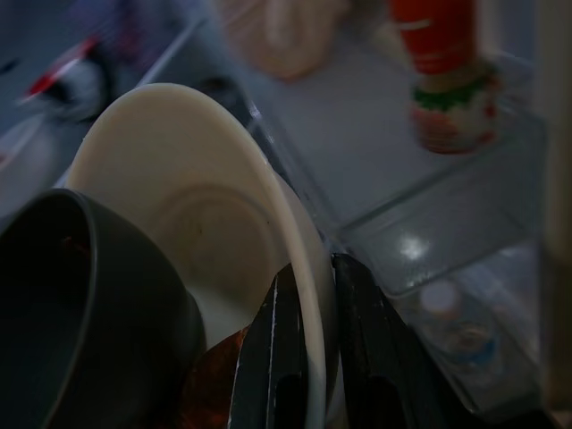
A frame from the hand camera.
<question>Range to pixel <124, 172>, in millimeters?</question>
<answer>Approximately 140 millimeters.</answer>
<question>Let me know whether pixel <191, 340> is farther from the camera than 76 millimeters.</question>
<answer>Yes.</answer>
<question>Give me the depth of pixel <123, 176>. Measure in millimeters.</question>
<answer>Approximately 142 millimeters.</answer>
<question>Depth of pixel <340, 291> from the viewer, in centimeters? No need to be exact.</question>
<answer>Approximately 8 centimeters.</answer>
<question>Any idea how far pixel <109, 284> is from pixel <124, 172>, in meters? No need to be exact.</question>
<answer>Approximately 0.07 meters.</answer>
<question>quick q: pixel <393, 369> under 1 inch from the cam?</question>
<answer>No.</answer>
